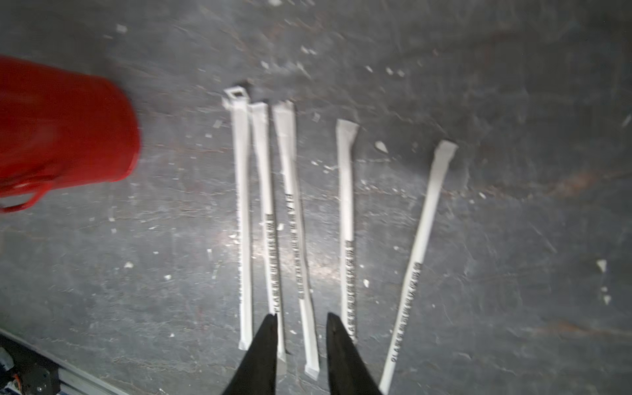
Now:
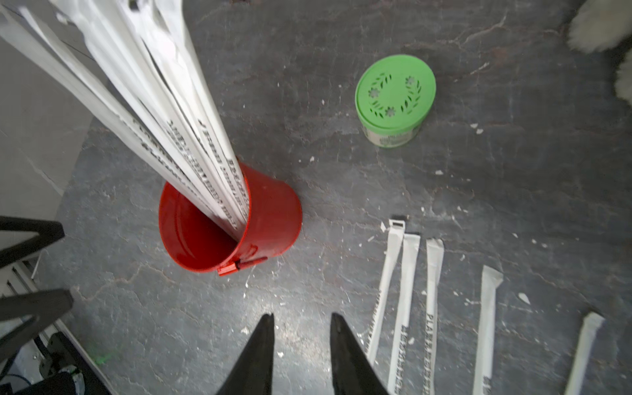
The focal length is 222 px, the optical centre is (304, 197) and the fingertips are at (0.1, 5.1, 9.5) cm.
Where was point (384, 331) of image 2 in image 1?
[253, 225]
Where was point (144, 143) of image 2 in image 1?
out of view
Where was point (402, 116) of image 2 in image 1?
out of view
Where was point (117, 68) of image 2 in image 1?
out of view
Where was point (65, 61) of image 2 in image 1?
out of view
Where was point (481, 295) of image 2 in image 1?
[338, 156]
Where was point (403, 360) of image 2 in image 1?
[274, 248]
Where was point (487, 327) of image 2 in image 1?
[344, 190]
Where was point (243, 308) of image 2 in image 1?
[117, 244]
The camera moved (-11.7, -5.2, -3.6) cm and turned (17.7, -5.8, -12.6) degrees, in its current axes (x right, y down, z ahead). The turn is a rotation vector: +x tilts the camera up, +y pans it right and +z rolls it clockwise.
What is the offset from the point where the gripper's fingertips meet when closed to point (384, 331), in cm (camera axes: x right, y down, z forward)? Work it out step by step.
Match in image 1: (253, 225)
Lens distortion: small
Without the rotation = (253, 225) rotated by (-17.7, 5.8, 12.6) degrees = (260, 287)
Disparity in x = 260 - 384 = -124 px
Pixels from centre = 260 - 304 = -44 px
Depth = (focal length * move right - pixels from centre * move ahead) / disparity = (222 * (-11.7) - (-44) * (-3.6)) / (-124) = (-2597.4 - 158.4) / (-124) = -2755.8 / (-124) = 22.2 cm
Right of the camera ~ 8.1 cm
Down from the camera ~ 12.5 cm
Offset = (right, down, depth) - fingertips = (8.1, 12.5, 22.2) - (0.1, 5.1, 9.5) = (8.0, 7.4, 12.7) cm
Is that point where the fingertips would close? no
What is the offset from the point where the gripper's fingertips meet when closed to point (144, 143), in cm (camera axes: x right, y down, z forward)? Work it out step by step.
Match in image 1: out of view, so can't triangulate
Depth by eye ~ 15.5 cm
Right of the camera ~ -11.1 cm
Down from the camera ~ -3.6 cm
Offset = (right, down, depth) - fingertips = (-11.1, -3.6, 15.5) - (0.1, 5.1, 9.5) = (-11.2, -8.7, 6.0) cm
Is that point where the fingertips would close? no
